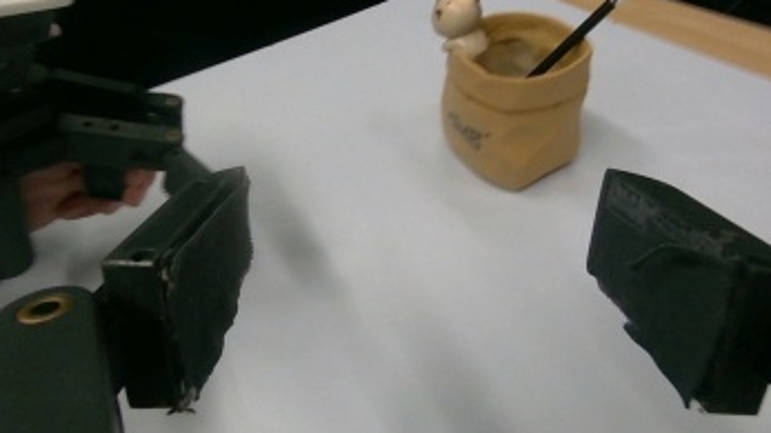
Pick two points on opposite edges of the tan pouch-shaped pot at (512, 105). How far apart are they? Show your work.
Physical size ≈ 10.2 cm
Edges: (506, 187), (521, 15)
Size in the image = √((521 − 506)² + (187 − 15)²) = 173 px
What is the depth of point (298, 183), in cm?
32.0
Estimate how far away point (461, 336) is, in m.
0.22
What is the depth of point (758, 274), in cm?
6.4
